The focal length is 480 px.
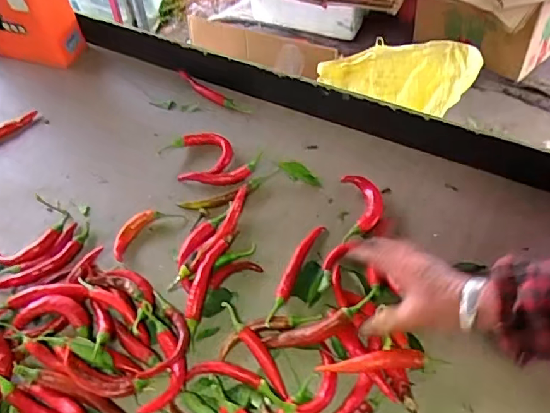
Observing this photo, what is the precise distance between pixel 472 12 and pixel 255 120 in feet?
4.488

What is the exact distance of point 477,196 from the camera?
627mm

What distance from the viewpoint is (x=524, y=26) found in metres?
1.682

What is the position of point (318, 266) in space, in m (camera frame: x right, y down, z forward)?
(0.052, 0.071, 0.579)

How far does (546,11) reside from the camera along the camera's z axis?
1689 millimetres

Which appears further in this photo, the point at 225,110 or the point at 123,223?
the point at 225,110

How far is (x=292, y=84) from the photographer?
0.711 metres

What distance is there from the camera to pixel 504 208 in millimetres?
616

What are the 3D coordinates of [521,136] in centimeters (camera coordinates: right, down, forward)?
(87.8, -24.8, 172.0)

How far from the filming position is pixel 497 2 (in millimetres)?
1604

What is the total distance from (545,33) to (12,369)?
1993mm

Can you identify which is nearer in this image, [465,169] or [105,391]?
[105,391]

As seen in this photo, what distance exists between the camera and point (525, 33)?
1711 mm

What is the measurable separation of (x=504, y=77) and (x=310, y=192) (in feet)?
4.932

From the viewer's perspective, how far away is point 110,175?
704 millimetres

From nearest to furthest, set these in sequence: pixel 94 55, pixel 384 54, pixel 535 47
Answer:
pixel 94 55
pixel 384 54
pixel 535 47

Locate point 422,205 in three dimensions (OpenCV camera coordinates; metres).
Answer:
(0.191, -0.001, 0.624)

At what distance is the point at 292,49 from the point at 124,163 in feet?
2.287

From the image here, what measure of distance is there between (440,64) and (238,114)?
1.689ft

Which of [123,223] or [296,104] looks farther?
[296,104]

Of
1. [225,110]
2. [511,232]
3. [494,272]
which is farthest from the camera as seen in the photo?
[225,110]

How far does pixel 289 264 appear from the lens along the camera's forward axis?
0.576m

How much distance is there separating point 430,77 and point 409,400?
74.4 centimetres
